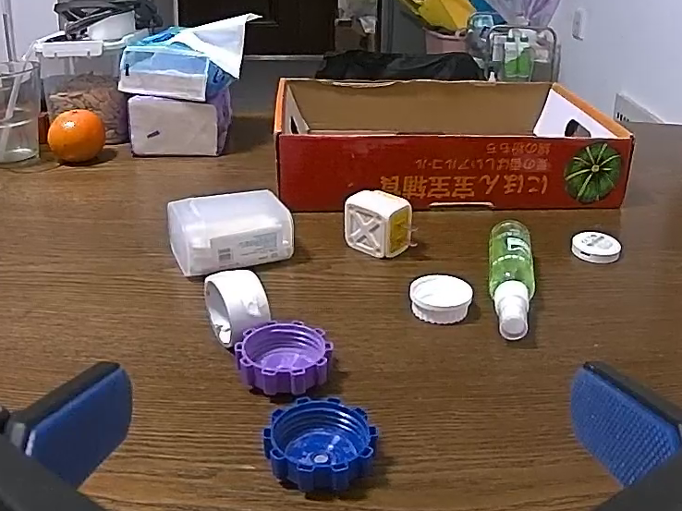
If the blue cap at <321, 444> gets picked up only if it is not farther from the camera than the cube plug at <378, 222>, does the blue cap at <321, 444> get picked up?
(A) yes
(B) no
Answer: A
If the camera image is displayed rotated a half-turn, which side, left or right, would the blue cap at <321, 444> be on relative to the white cap at <441, 298>?
(A) left
(B) right
Answer: B
Subtracting the camera distance of the blue cap at <321, 444> from that of the cube plug at <378, 222>, is the result positive or negative?
(A) negative
(B) positive
Answer: B
